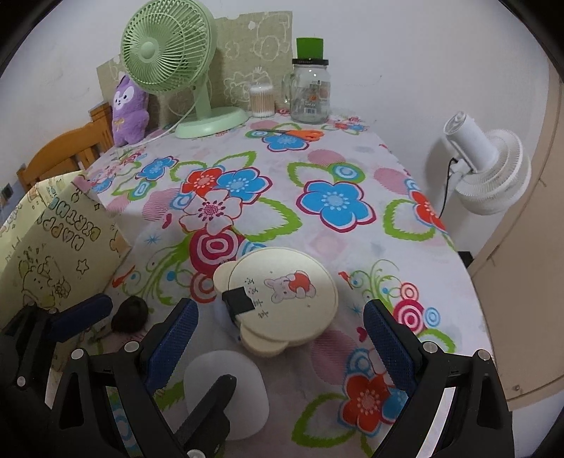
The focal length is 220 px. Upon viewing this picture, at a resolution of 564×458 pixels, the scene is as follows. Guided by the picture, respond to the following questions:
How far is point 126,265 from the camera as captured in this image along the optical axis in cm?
17.3

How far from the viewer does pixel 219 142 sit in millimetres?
344

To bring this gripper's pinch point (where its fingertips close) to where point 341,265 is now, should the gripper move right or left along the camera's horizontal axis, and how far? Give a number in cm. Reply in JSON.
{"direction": "right", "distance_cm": 4.7}

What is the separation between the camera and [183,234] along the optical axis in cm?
19.5

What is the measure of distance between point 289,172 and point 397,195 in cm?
13.5

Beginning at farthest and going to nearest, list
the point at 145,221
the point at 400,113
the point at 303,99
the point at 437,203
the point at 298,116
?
the point at 437,203 > the point at 400,113 > the point at 298,116 > the point at 303,99 > the point at 145,221

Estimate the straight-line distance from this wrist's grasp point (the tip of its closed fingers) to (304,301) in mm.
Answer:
14

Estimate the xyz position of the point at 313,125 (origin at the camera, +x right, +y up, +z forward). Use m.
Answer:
(0.066, 0.231, 0.386)

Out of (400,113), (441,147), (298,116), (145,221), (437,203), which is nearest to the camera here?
(145,221)

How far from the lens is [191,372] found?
10.0cm

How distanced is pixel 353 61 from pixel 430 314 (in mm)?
564

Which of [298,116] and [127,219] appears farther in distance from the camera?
[298,116]

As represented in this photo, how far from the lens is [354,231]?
18.8 cm

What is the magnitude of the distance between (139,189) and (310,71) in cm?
36.0

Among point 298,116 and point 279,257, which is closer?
point 279,257

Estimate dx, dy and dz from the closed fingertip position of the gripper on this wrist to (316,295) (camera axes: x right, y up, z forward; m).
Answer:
(0.022, 0.002, 0.006)

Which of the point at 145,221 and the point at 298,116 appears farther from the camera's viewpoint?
the point at 298,116

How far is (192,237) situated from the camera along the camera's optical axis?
0.626 feet

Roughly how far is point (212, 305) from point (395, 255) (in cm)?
15.3

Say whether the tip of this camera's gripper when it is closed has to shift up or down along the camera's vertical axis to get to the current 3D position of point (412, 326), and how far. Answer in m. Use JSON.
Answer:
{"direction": "down", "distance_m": 0.024}

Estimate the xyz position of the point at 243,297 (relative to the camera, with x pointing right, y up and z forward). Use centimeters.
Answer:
(-2.2, -3.3, 12.6)

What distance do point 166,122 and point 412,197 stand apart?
0.636 m

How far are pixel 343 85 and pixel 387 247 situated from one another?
0.483 meters

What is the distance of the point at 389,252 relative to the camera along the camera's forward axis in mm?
170

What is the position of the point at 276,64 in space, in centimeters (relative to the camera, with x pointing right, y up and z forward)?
(-1.0, 43.3, 40.1)

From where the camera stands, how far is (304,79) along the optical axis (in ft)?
1.072

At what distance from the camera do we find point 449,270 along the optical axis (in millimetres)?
152
